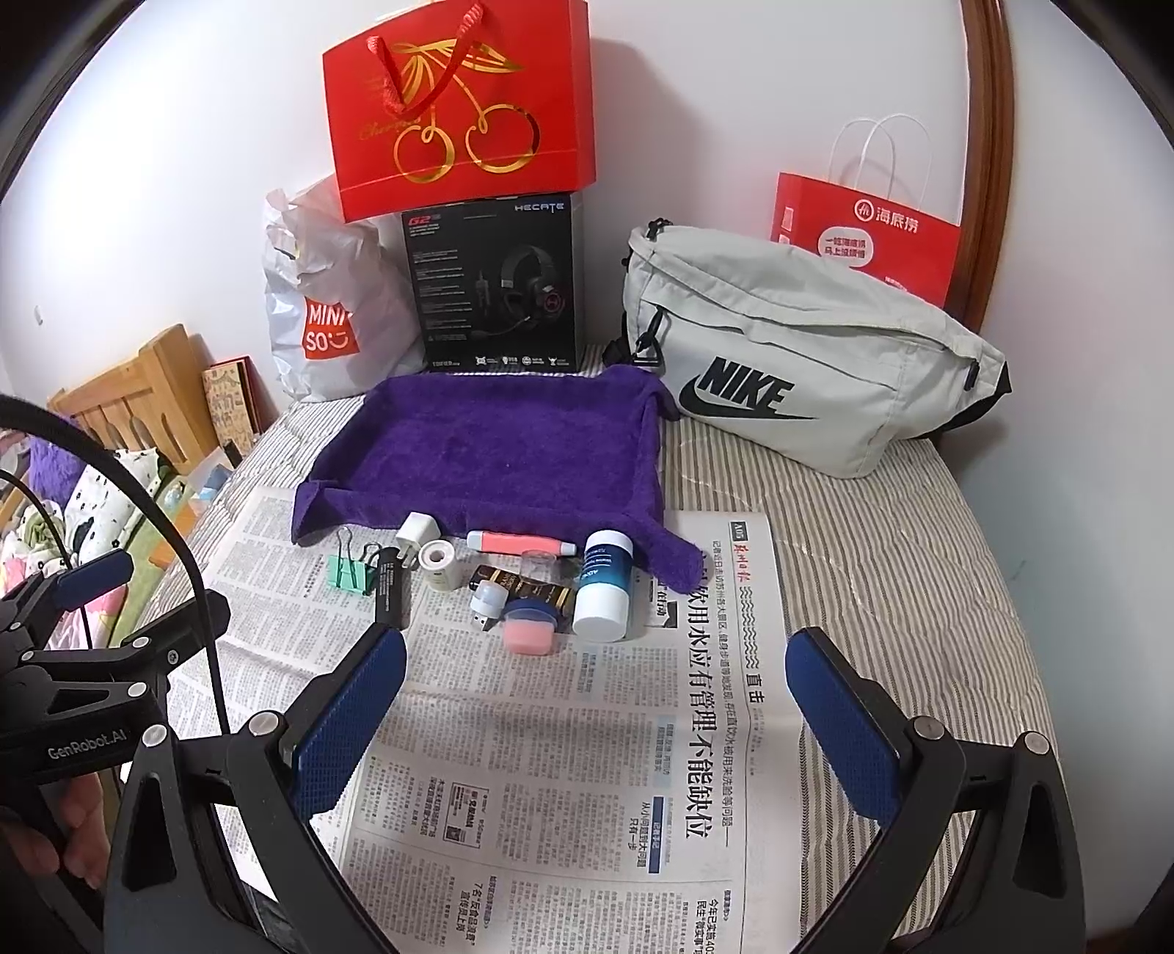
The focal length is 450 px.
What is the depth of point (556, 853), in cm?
19.7
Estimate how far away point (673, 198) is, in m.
0.479
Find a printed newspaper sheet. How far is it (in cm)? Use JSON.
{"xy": [593, 796], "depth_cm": 22.2}
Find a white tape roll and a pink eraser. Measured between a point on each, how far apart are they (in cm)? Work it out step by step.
White tape roll: pixel (438, 558), depth ≈ 32.8 cm
Pink eraser: pixel (532, 637), depth ≈ 28.9 cm
Difference across the image ≈ 9.1 cm
Depth difference = 32.8 − 28.9 = 3.9 cm
Total distance = √(difference across the image² + depth difference²) = √(9.1² + 3.9²) = 9.9 cm
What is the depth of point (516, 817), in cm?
21.1
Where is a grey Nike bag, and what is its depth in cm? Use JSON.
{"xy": [772, 343], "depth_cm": 38.3}
